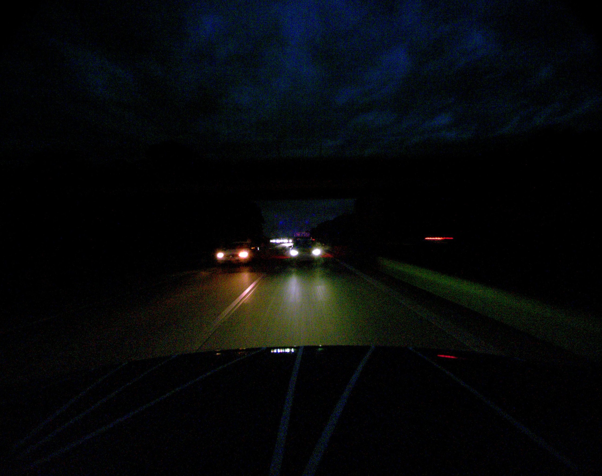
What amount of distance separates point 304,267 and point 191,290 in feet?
18.4

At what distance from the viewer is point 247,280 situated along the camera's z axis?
8.61 m

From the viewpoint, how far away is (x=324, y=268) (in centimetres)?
1074

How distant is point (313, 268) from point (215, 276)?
4809 millimetres

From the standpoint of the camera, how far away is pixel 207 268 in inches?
497

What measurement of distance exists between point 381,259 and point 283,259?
859 centimetres

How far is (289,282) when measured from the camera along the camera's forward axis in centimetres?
792

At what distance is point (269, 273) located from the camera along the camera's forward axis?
10.2 metres

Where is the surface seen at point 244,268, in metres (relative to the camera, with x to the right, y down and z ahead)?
(-3.43, 1.63, 12.51)

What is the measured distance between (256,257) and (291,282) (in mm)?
7589

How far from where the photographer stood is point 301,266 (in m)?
11.7

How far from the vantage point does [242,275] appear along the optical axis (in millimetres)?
9698

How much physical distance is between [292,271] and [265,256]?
962cm

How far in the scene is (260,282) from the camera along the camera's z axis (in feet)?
26.5

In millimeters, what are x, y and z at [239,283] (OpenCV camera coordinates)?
(-2378, 1643, 8025)

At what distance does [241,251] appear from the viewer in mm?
13421

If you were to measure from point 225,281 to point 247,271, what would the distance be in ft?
8.40

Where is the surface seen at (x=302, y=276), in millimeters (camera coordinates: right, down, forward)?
(30, 1539, 9111)
